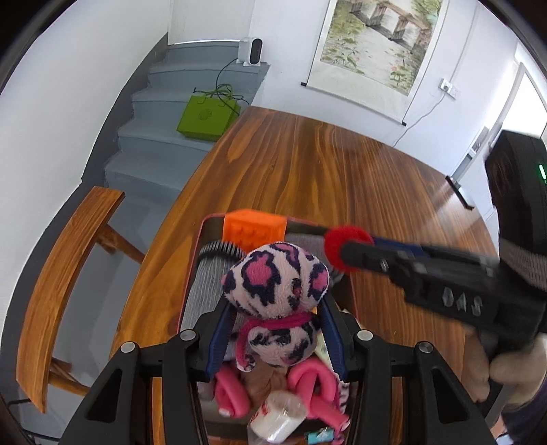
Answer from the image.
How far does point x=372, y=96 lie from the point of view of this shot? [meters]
Around 1.091 m.
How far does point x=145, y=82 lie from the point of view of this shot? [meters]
Around 1.072 m.
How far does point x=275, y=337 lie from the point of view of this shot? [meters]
Around 0.090 m.
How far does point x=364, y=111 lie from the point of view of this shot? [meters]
Around 1.201 m.
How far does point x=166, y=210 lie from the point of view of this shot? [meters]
Around 1.217 m.
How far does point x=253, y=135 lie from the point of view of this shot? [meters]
Around 0.478 m.
